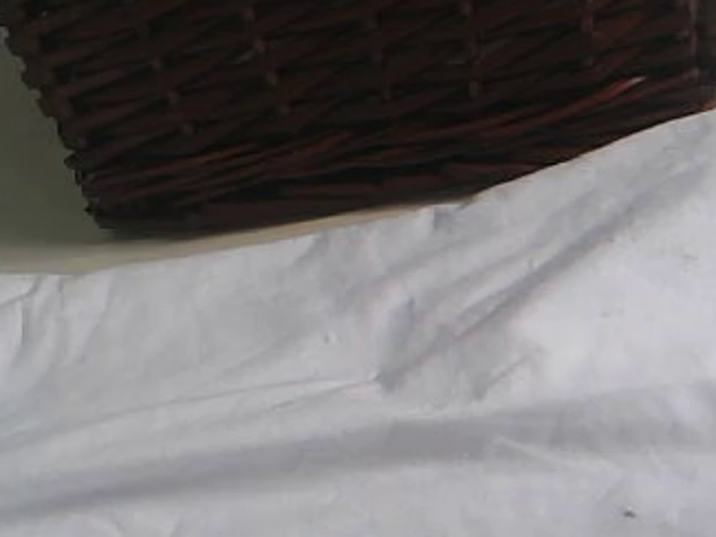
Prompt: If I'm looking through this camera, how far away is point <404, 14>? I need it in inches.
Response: Roughly 16.3 inches

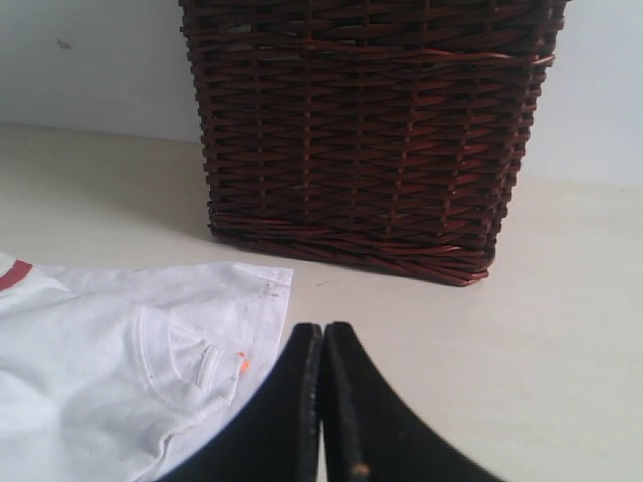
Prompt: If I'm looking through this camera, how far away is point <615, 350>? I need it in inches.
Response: Roughly 15.6 inches

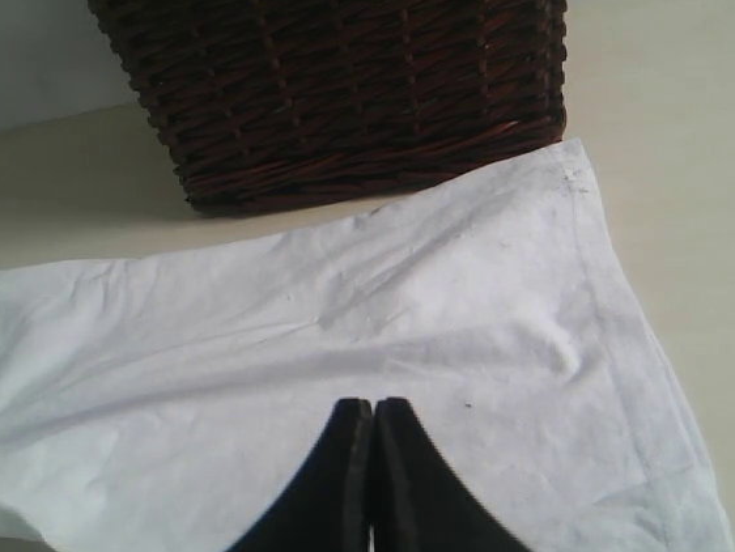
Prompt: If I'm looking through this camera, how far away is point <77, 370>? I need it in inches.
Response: Roughly 14.5 inches

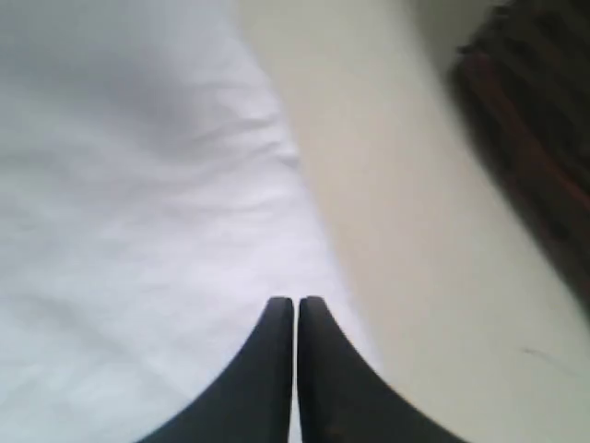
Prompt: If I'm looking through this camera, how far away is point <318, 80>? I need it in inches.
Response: Roughly 8.3 inches

